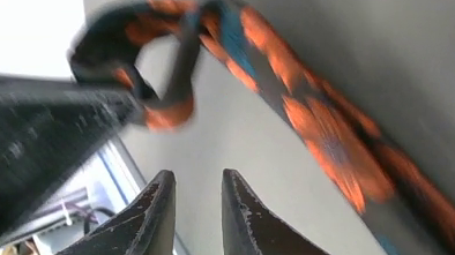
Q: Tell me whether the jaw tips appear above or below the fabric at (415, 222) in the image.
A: above
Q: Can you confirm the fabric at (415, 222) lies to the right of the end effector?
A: yes
